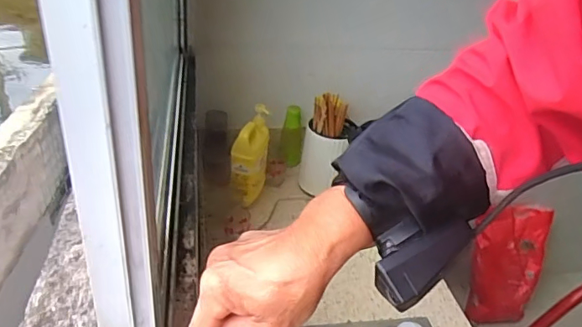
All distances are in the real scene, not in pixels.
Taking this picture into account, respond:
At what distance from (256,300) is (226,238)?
0.926 metres

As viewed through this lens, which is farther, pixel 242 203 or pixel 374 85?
pixel 374 85

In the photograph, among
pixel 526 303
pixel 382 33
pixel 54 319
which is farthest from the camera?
pixel 526 303

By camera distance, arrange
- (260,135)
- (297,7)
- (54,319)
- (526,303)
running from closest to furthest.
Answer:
(54,319), (260,135), (297,7), (526,303)

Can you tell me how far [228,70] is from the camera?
1.495 m

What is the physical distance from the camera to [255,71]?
4.991 ft

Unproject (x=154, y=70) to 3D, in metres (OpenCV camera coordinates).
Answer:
(-0.293, -0.201, 1.030)

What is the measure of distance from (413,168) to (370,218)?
4.3 cm

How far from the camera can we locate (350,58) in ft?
5.433

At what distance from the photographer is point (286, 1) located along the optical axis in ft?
4.602

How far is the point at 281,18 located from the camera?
4.725 ft

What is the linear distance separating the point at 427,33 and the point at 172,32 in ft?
3.325

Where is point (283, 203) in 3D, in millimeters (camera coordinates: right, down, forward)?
(-21, 116, 1395)

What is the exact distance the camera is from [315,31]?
5.003 feet

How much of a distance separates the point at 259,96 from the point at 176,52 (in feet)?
1.782

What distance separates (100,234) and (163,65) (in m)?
0.752

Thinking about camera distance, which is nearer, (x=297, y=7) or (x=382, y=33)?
(x=297, y=7)

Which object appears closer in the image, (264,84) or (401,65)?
(264,84)

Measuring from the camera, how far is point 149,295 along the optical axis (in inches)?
14.69

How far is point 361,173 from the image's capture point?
0.958 ft

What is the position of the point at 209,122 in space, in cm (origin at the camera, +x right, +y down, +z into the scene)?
(-24.6, -12.3, 144.5)

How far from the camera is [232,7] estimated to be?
4.515 ft

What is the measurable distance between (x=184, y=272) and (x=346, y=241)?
0.335 metres
